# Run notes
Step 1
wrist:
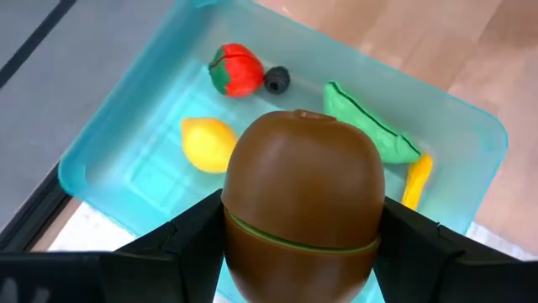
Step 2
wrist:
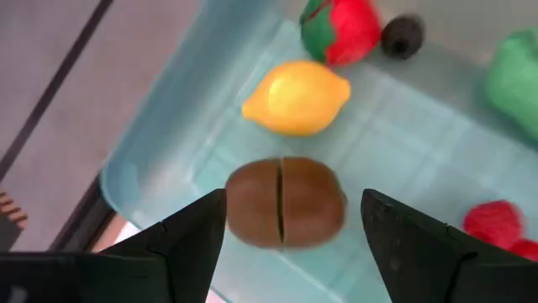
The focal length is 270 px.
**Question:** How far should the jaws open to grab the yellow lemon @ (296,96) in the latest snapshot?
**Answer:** Approximately 1.6 inches.

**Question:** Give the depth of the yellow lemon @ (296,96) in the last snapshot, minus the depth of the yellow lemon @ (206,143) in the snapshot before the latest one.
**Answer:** -3.0 inches.

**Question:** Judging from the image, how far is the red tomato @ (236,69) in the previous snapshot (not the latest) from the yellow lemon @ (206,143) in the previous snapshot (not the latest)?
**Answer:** Approximately 2.6 inches.

